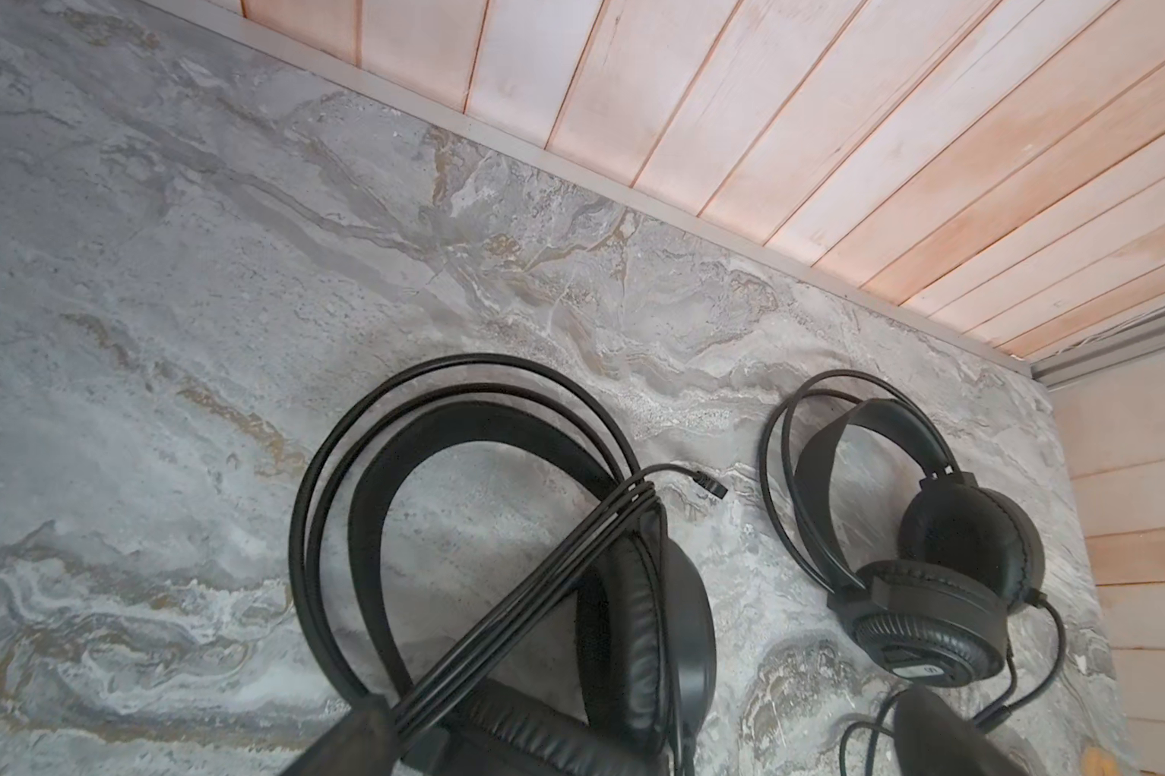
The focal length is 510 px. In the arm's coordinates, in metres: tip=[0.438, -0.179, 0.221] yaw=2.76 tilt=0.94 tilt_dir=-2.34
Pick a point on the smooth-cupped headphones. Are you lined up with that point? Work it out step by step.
Smooth-cupped headphones: at (924, 607)
Going straight down, the gripper lands at: (483, 680)
Gap right in the image ≈ 0.273 m
Gap up in the image ≈ 0.030 m
Image right, in the arm's axes = (cos(yaw), sin(yaw)) = (cos(2.76), sin(2.76)) = (-0.928, 0.372)
Image up, in the arm's axes = (-sin(yaw), cos(yaw)) = (-0.372, -0.928)
Move = gap right * image right + gap up * image up = 0.273 * (-0.928, 0.372) + 0.030 * (-0.372, -0.928) = (-0.265, 0.074) m
New position = tip + move = (0.438, -0.179) + (-0.265, 0.074) = (0.173, -0.105) m
Distance to move = sqrt((-0.265)^2 + 0.074^2) = 0.275 m
Lined up (within 0.02 m)? 0.275 >= 0.02, so no
